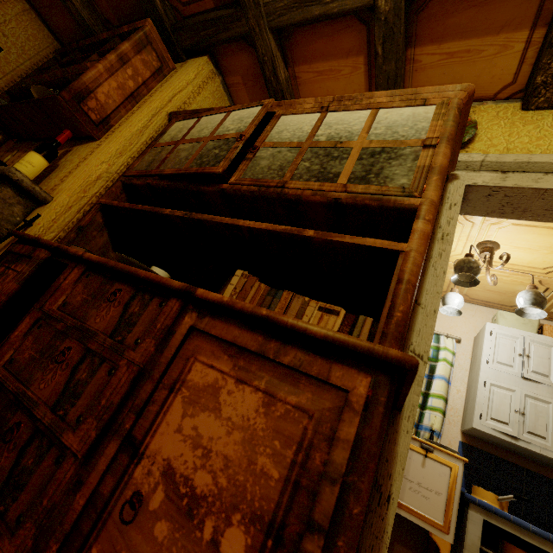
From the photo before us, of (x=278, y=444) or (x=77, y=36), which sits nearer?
(x=278, y=444)

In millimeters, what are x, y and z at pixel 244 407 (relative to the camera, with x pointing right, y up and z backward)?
(-73, -297, -627)

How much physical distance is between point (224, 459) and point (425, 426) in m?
3.23

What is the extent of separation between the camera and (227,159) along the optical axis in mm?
1342

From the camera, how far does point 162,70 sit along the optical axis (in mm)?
2191

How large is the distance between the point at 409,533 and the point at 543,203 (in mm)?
3163

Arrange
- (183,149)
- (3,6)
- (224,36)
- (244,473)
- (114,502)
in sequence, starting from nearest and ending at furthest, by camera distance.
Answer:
(244,473) → (114,502) → (183,149) → (224,36) → (3,6)

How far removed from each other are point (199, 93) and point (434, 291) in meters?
2.26

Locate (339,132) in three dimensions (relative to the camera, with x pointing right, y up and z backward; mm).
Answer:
(296, 679, -1305)

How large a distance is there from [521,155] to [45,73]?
349 centimetres

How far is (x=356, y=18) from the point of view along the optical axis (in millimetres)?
1700

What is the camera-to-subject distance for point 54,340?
926 mm

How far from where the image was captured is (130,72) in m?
1.99

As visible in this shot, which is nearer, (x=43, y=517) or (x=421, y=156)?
(x=43, y=517)

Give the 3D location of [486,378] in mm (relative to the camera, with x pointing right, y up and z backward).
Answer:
(2100, -1026, -2771)

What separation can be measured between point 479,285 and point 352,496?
3.60m

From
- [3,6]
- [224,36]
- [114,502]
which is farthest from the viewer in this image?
[3,6]

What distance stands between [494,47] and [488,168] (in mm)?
743

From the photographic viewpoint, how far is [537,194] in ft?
4.39

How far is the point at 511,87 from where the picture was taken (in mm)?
1669

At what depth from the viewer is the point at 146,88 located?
2.11 m

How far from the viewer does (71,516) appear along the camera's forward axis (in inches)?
23.6

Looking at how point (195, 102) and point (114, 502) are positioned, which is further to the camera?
point (195, 102)
